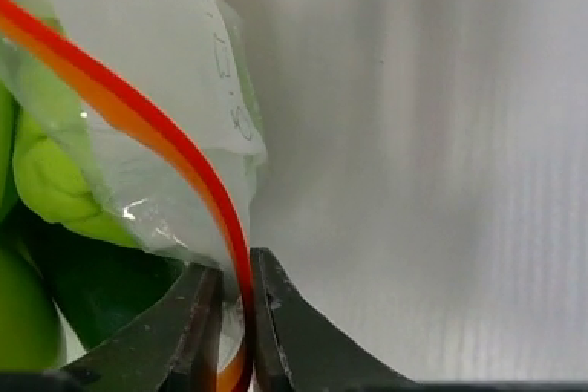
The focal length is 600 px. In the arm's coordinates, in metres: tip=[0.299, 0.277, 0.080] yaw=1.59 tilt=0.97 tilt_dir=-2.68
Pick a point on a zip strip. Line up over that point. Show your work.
Zip strip: pixel (89, 81)
Going straight down, the gripper lands at: (338, 232)
Offset right in the picture ≈ -0.021 m
Offset up in the picture ≈ 0.041 m
Picture right, in the arm's axes = (cos(yaw), sin(yaw)) = (cos(1.59), sin(1.59)) = (-0.019, 1.000)
Picture up, in the arm's axes = (-sin(yaw), cos(yaw)) = (-1.000, -0.019)
Move = offset right × picture right + offset up × picture up = -0.021 × (-0.019, 1.000) + 0.041 × (-1.000, -0.019) = (-0.041, -0.022) m
New position = tip + move = (0.299, 0.277) + (-0.041, -0.022) = (0.258, 0.255) m
Distance to move = √((-0.041)² + (-0.022)²) = 0.047 m
Already lined up (within 0.02 m)? 0.047 ≥ 0.02, so no
